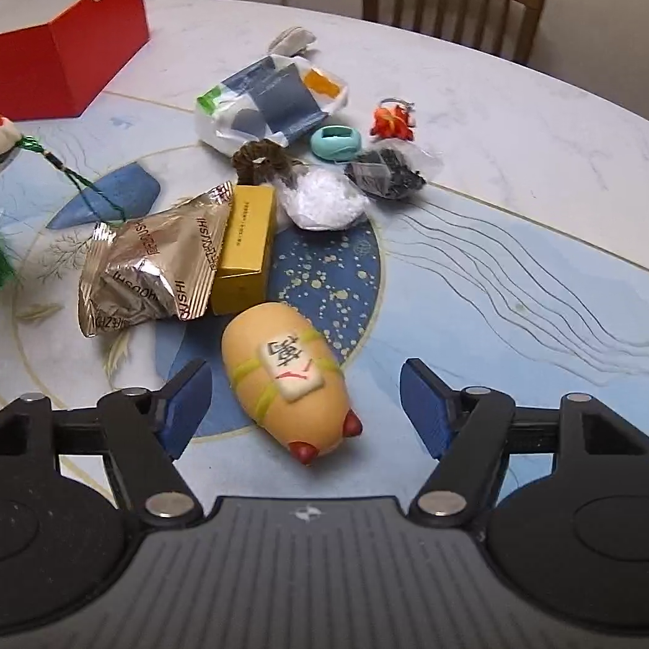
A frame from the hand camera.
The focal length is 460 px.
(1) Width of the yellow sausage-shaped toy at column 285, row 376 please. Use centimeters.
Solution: 4.6 centimeters
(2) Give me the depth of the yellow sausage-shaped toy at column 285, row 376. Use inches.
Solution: 7.5 inches
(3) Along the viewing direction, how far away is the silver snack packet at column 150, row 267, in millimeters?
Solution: 232 millimeters
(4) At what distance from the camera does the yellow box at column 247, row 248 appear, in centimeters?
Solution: 25.8 centimeters
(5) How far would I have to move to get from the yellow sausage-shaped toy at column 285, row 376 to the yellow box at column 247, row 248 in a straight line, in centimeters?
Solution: 9.1 centimeters
